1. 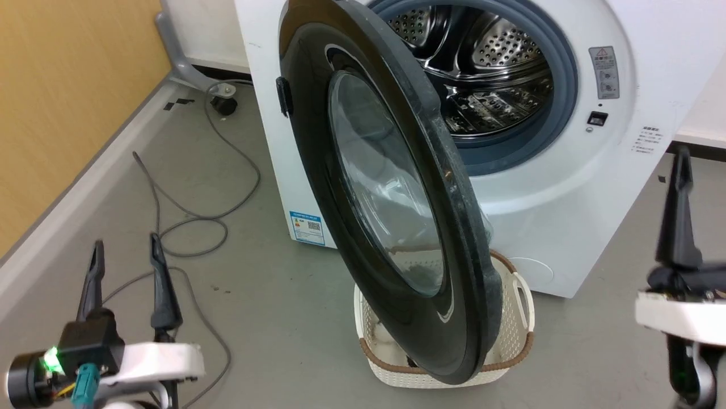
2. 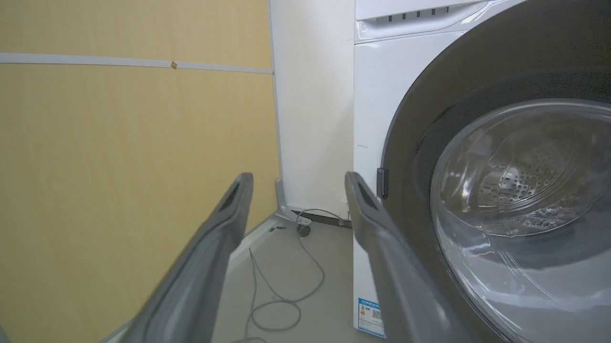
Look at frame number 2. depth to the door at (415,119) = 390 mm
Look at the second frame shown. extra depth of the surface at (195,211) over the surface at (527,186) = 414 mm
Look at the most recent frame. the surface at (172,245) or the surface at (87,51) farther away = the surface at (172,245)
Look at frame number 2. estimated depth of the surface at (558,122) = 347 mm
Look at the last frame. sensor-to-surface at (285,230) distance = 1215 mm
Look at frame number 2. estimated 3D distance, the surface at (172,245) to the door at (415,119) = 790 mm
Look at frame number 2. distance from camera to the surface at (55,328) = 499 mm
